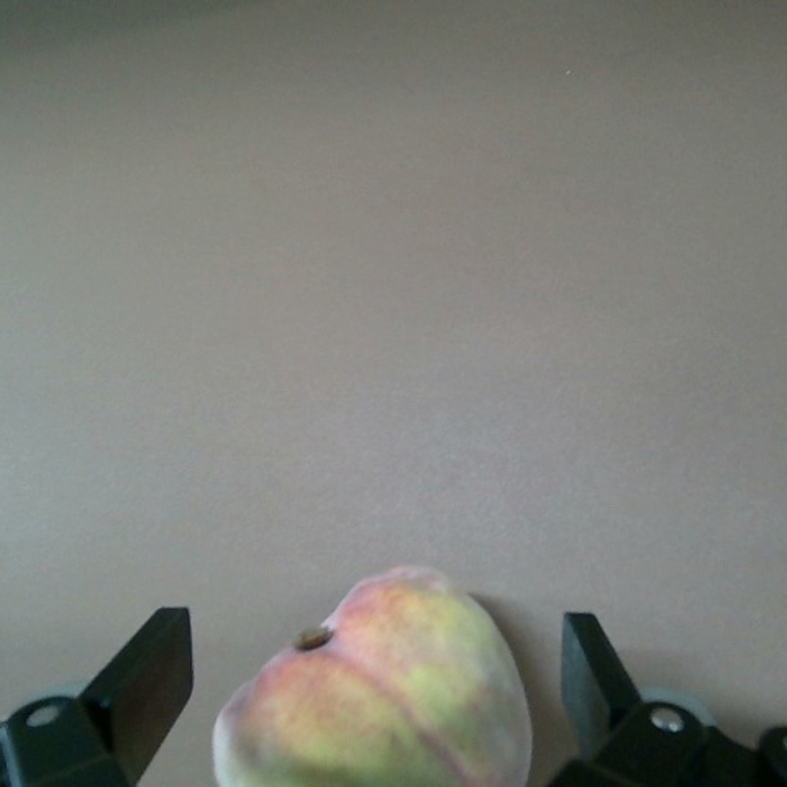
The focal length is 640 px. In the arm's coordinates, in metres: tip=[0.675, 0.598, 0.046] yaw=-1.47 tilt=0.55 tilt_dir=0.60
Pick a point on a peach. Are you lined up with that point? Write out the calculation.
Peach: at (376, 684)
Going straight down, the gripper lands at: (382, 627)
Gap right in the picture ≈ 0.008 m
Gap up in the picture ≈ -0.013 m
Picture right, in the arm's axes = (cos(yaw), sin(yaw)) = (cos(-1.47), sin(-1.47)) = (0.101, -0.995)
Picture up, in the arm's axes = (-sin(yaw), cos(yaw)) = (0.995, 0.101)
Move = gap right · picture right + gap up · picture up = 0.008 · (0.101, -0.995) + (-0.013) · (0.995, 0.101) = (-0.012, -0.009) m
Goal = tip + move = (0.675, 0.598) + (-0.012, -0.009) = (0.663, 0.589) m
Distance to move = √((-0.012)² + (-0.009)²) = 0.015 m
Lined up (within 0.02 m)? 0.015 < 0.02, so yes
